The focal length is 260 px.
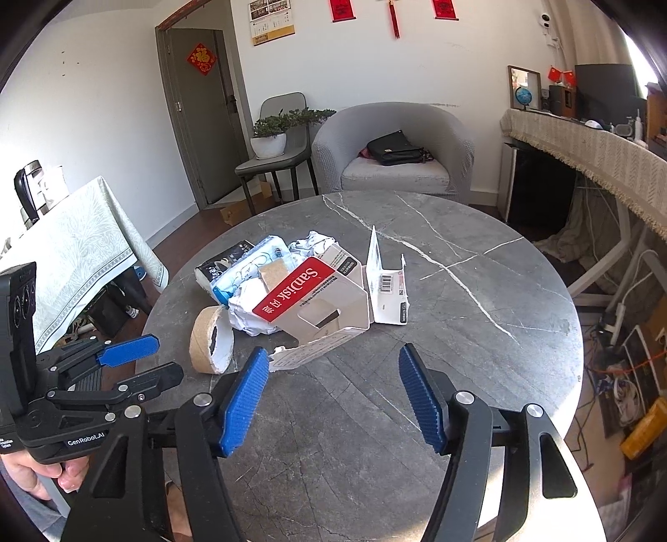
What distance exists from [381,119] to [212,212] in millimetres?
1650

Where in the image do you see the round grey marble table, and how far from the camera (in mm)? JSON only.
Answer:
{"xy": [479, 333], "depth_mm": 176}

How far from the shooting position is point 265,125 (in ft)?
3.818

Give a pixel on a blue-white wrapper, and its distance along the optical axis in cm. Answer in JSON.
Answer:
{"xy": [245, 271], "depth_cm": 20.1}

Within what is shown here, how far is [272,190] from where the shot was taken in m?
1.820

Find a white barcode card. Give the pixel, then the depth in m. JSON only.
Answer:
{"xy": [388, 283], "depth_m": 0.239}

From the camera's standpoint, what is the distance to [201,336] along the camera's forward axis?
6.61 inches

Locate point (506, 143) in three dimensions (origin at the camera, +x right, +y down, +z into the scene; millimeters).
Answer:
(1023, -811, 1091)

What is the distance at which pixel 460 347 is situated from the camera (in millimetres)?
170

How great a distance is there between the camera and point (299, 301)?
0.553ft

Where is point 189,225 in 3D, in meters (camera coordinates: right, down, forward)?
(-1.271, -0.490, 1.978)

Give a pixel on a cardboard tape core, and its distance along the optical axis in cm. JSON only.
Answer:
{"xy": [210, 339], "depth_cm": 16.9}

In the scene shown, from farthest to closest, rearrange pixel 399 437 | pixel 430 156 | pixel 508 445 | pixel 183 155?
pixel 183 155 > pixel 430 156 > pixel 399 437 > pixel 508 445

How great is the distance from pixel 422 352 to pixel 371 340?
4.0 cm

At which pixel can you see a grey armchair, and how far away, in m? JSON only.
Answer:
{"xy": [397, 179], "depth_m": 0.987}

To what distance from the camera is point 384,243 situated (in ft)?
0.964

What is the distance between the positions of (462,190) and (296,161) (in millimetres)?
856

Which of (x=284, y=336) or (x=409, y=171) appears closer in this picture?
(x=284, y=336)

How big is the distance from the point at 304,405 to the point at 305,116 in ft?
5.022

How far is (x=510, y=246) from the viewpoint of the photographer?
0.256 metres

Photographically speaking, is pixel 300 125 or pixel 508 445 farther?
pixel 300 125

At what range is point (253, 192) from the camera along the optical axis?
2251mm
